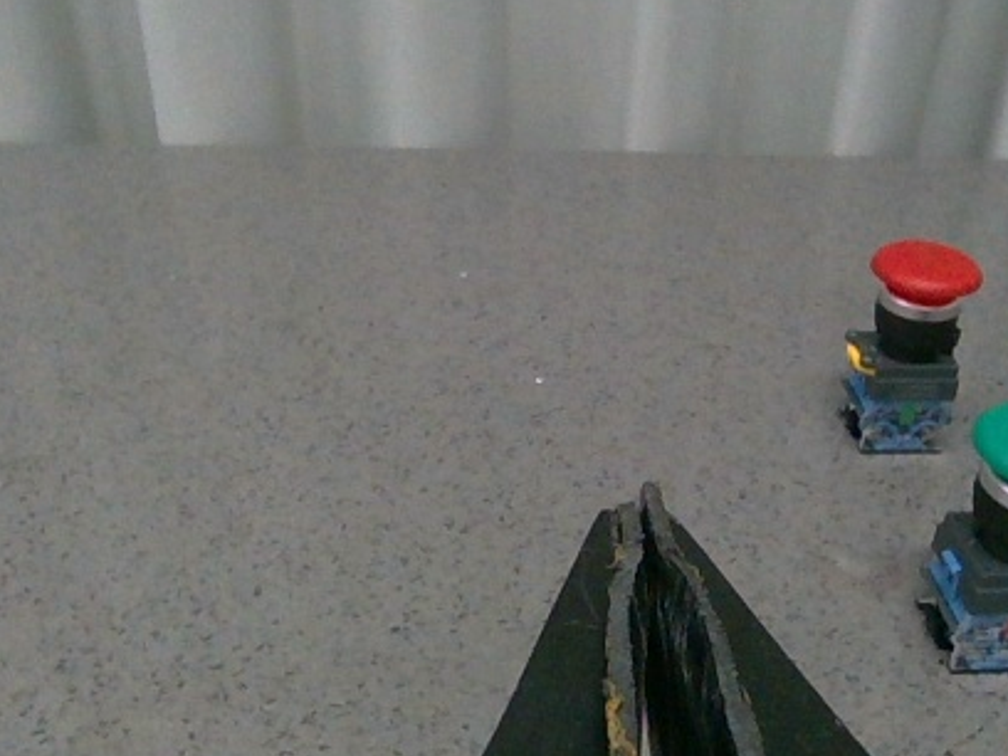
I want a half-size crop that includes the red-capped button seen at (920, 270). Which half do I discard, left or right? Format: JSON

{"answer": "left"}

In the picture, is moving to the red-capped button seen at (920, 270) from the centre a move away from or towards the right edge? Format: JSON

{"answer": "towards"}

